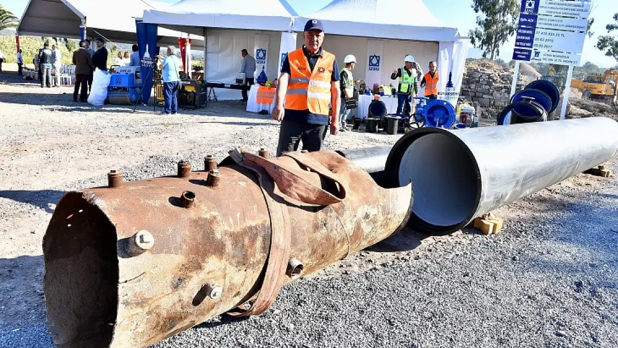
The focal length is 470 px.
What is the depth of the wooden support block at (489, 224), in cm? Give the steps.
Edges: (472, 224), (502, 226)
Actual size ≈ 28.9 cm
Apparent size = sqrt((502 - 472)^2 + (226 - 224)^2) = 30 px
Distance = focal length * actual size / apparent size = 470 * 28.9 / 30 = 452.8 cm
